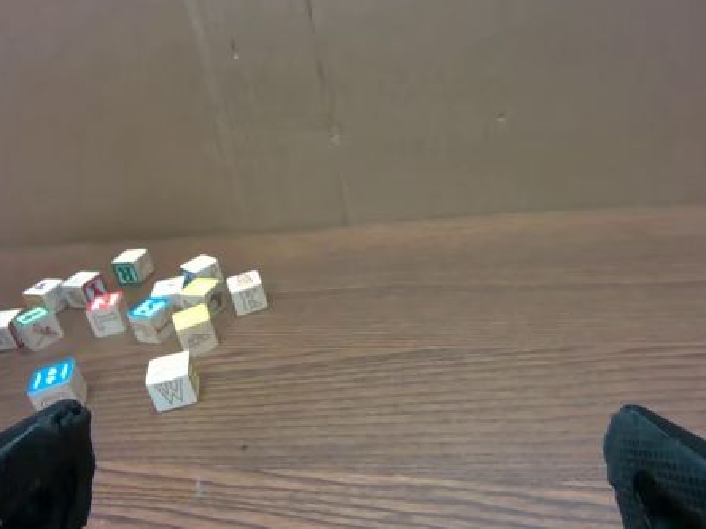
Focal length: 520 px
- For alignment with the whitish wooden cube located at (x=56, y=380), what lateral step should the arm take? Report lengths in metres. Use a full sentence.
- The horizontal offset in the image from the tool tip to the whitish wooden cube located at (x=56, y=380) is 0.238 metres left.
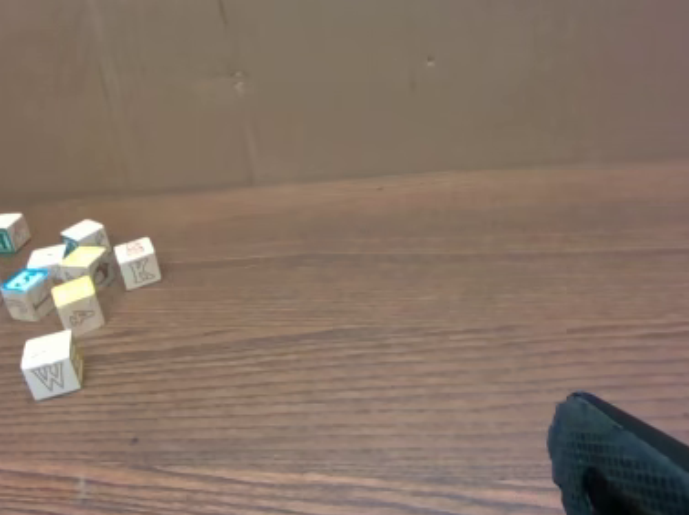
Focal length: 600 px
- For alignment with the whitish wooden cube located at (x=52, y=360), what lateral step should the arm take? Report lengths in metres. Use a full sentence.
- The horizontal offset in the image from the tool tip to the whitish wooden cube located at (x=52, y=360) is 0.141 metres left.
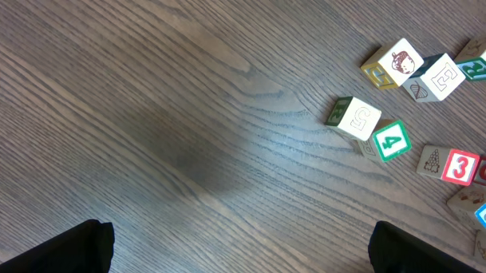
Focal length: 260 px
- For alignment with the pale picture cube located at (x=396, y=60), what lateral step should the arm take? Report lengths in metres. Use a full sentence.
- The horizontal offset in the image from the tool tip to the pale picture cube located at (x=396, y=60) is 0.143 metres right.
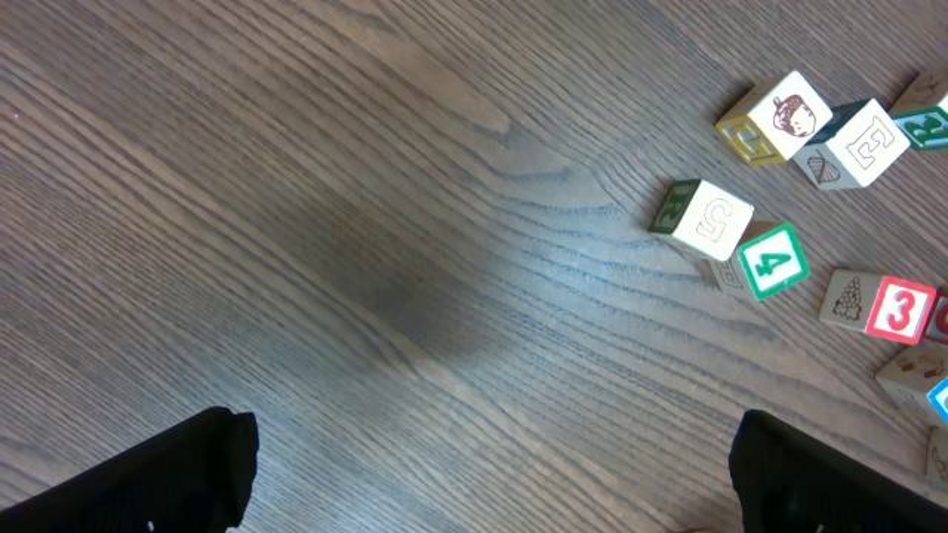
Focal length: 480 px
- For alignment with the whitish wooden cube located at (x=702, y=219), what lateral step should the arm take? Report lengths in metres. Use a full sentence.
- The horizontal offset in the image from the tool tip to the whitish wooden cube located at (x=702, y=219) is 0.107 metres right.
